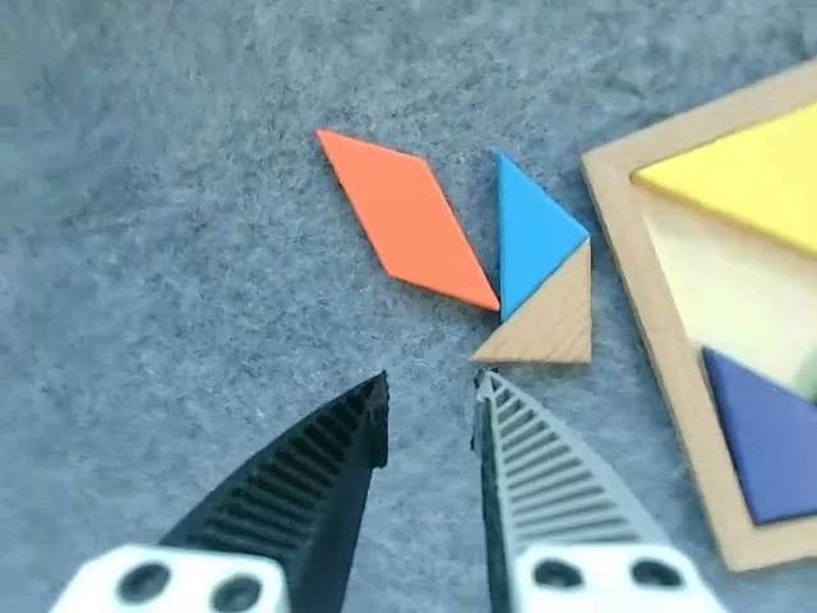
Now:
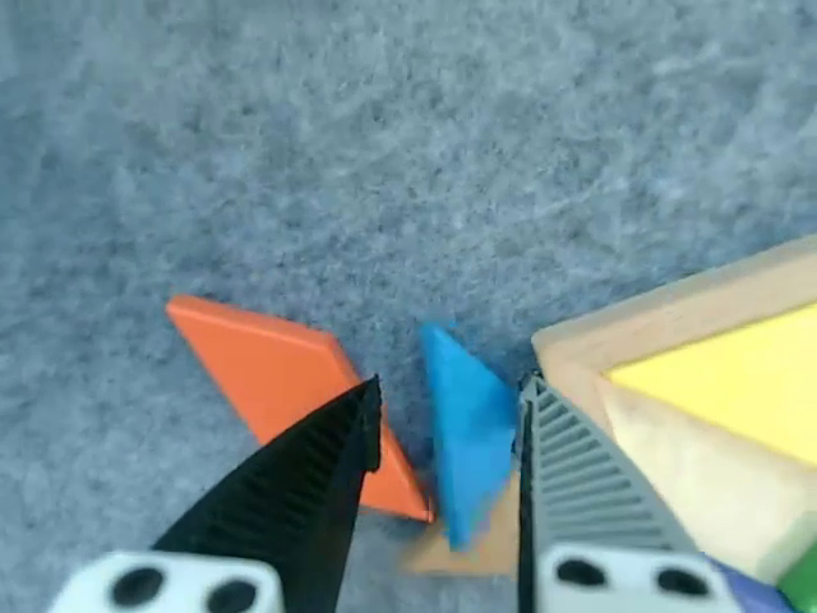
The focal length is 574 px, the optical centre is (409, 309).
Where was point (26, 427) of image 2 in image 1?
[195, 246]
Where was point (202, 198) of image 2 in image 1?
[347, 68]
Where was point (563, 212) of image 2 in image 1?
[598, 66]
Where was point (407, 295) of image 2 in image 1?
[484, 135]
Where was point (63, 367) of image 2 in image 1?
[231, 197]
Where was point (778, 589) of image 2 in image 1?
[813, 401]
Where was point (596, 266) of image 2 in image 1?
[626, 105]
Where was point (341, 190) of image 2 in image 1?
[440, 60]
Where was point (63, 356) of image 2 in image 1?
[234, 188]
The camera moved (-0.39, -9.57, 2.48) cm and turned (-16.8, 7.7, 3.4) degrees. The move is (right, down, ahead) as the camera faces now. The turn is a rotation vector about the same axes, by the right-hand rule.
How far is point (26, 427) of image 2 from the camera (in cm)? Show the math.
In image 1: (195, 246)
Lens distortion: small
Without the rotation = (195, 246) rotated by (16.8, -7.7, -3.4) degrees = (70, 72)
Disparity in y = 72 − 427 = -355 px
Pixels from centre = 72 − 309 = -237 px
Depth = (focal length × move down − pixels from centre × move ahead) ÷ disparity = (574 × (-9.57) − (-237) × 2.48) ÷ (-355) = (-5493.18 − (-587.76)) ÷ (-355) = -4905.42 ÷ (-355) = 13.8 cm
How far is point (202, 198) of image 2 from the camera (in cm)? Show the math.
In image 1: (347, 68)
Lens distortion: small
Without the rotation = (347, 68) rotated by (16.8, -7.7, -3.4) degrees = (223, -169)
Disparity in y = -169 − 198 = -367 px
Pixels from centre = -169 − 309 = -478 px
Depth = (focal length × move down − pixels from centre × move ahead) ÷ disparity = (574 × (-9.57) − (-478) × 2.48) ÷ (-367) = (-5493.18 − (-1185.44)) ÷ (-367) = -4307.74 ÷ (-367) = 11.7 cm
